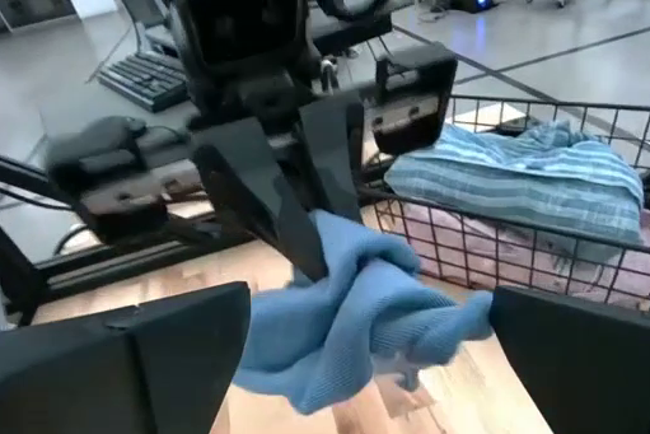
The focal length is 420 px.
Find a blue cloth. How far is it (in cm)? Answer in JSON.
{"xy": [356, 325], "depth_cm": 11.5}
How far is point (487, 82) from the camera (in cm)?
297.4
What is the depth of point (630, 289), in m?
0.34
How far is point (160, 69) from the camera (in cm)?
91.6
